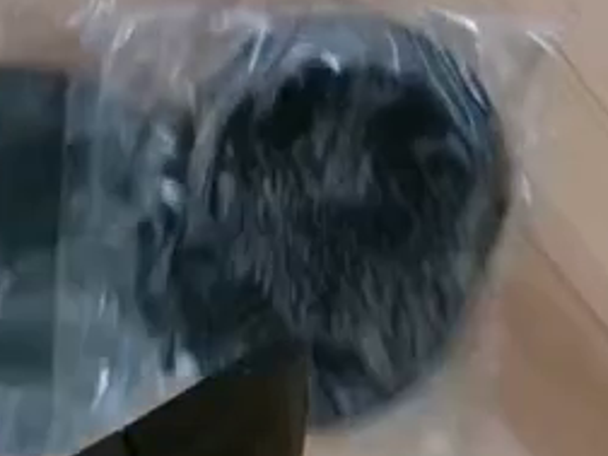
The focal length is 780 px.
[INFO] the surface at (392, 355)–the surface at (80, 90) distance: 8.9 centimetres
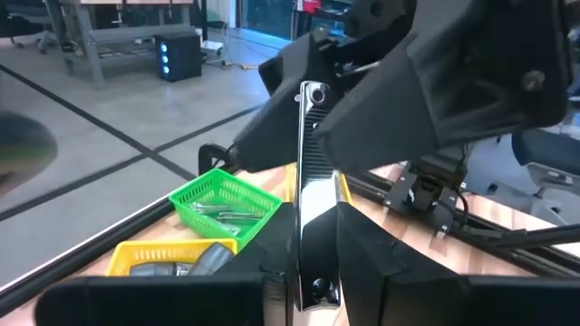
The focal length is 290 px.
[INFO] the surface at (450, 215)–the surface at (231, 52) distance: 436.4 centimetres
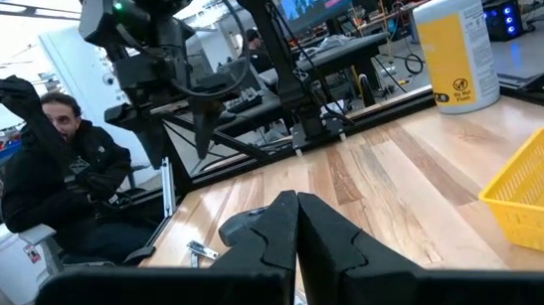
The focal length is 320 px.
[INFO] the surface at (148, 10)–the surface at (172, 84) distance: 11.4 centimetres
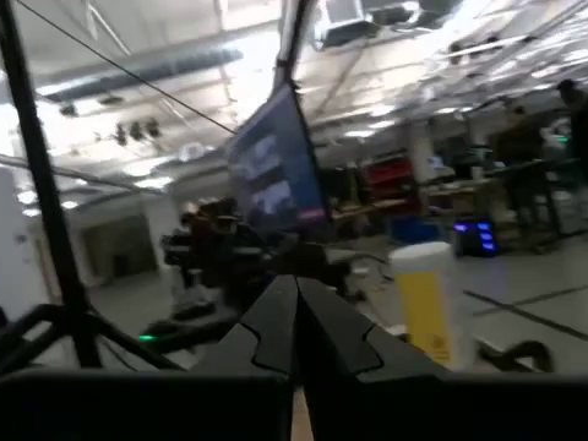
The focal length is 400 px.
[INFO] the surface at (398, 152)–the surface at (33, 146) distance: 507.0 centimetres
